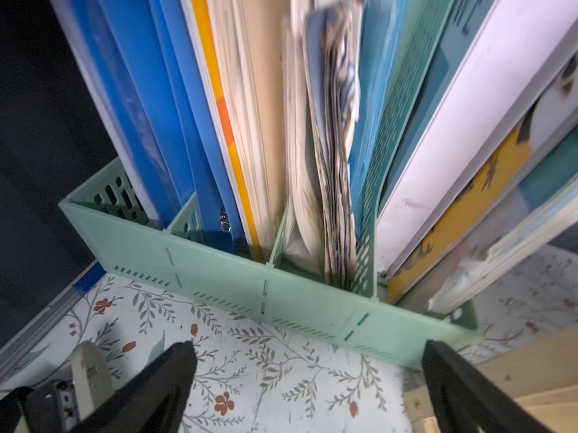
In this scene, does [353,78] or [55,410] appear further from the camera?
[55,410]

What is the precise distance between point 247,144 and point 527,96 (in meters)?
0.167

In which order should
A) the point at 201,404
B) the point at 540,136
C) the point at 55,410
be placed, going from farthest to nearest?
the point at 201,404 → the point at 55,410 → the point at 540,136

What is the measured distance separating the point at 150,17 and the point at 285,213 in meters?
0.137

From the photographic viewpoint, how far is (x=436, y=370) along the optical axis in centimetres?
8.2

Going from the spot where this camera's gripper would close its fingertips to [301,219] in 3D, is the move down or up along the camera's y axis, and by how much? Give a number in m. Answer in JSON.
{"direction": "up", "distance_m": 0.048}

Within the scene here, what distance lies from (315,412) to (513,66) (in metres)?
0.257

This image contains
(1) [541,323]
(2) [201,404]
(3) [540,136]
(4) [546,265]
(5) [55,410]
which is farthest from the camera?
(4) [546,265]

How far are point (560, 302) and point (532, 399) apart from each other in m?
0.308

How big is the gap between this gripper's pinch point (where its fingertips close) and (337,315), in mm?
103

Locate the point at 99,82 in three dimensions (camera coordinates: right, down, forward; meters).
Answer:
(-0.100, -0.067, 0.137)

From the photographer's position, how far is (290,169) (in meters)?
0.174

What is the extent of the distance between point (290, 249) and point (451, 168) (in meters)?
0.155

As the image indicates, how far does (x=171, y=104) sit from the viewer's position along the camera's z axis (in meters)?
0.153

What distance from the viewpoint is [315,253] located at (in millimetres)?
230

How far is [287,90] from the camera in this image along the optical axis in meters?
0.137

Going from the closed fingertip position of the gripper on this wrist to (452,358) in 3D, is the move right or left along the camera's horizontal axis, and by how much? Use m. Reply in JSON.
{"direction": "right", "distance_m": 0.047}

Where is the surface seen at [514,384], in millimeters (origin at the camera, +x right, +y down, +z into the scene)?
(117, 82, 117)

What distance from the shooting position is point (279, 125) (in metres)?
0.159

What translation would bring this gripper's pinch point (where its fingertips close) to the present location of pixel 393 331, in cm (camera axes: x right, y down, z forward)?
(7.4, 3.3, 8.7)

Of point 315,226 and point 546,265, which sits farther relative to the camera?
point 546,265

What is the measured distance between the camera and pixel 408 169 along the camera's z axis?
0.582 feet

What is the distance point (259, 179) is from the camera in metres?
0.192

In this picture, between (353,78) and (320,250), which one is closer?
(353,78)

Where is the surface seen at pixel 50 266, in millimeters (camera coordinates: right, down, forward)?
(-219, 43, 240)

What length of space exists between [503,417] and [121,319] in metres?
0.267

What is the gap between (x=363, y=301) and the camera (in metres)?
0.167
